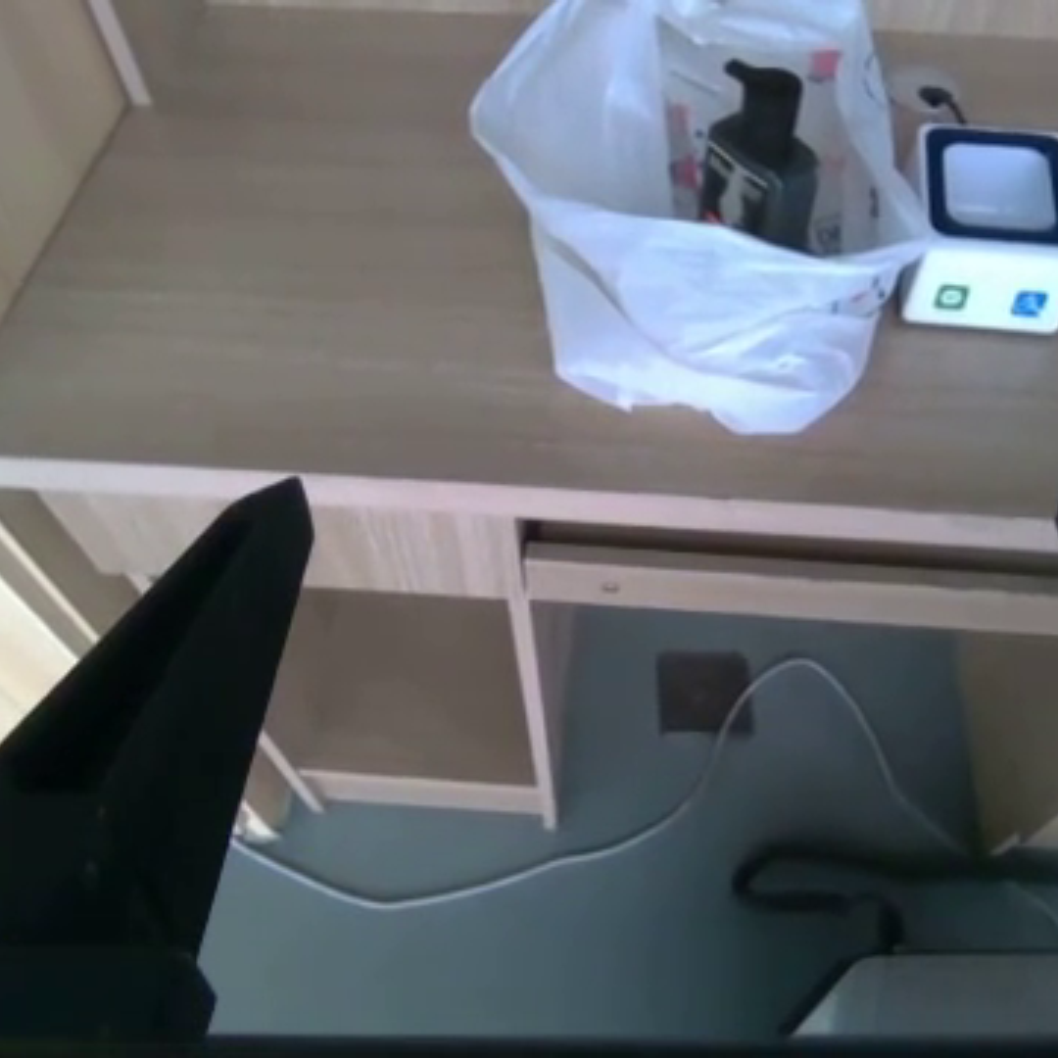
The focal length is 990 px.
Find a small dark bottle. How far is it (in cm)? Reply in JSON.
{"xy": [756, 166], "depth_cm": 50.8}
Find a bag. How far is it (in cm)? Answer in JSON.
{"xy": [712, 321], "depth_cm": 48.0}
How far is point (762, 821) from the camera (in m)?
1.104
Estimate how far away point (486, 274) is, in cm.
60.1
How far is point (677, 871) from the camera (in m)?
1.075
